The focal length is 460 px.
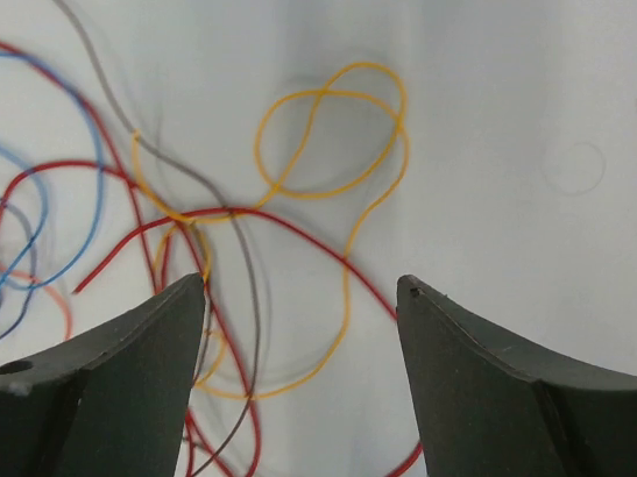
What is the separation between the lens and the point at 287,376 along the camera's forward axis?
0.836 ft

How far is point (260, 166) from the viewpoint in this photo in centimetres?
23.5

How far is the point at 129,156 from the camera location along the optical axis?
246mm

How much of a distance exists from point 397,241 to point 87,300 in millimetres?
185

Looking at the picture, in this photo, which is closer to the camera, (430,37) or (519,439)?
(519,439)

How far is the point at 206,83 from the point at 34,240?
0.470 feet

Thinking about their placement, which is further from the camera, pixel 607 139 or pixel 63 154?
pixel 63 154

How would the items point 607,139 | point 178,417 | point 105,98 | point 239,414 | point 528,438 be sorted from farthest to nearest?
point 239,414 > point 105,98 > point 607,139 > point 178,417 > point 528,438

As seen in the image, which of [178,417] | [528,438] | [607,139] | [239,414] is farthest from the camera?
[239,414]

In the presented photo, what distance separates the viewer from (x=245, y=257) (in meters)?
0.246

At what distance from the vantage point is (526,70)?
0.680 ft

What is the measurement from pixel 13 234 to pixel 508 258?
11.07 inches

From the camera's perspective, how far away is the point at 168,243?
0.251m

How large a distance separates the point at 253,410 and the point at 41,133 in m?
0.200

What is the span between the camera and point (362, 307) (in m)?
0.240

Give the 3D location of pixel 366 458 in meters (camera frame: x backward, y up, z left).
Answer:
(-0.256, -0.124, -0.027)

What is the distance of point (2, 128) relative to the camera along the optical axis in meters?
0.256

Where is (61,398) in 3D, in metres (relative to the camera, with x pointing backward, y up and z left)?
(-0.062, -0.022, 0.036)

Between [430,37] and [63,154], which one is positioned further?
[63,154]

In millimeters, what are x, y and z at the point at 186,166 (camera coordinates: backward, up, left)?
(-242, 38, 71)

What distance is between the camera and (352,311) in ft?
0.793

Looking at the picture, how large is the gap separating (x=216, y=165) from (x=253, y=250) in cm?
4.9
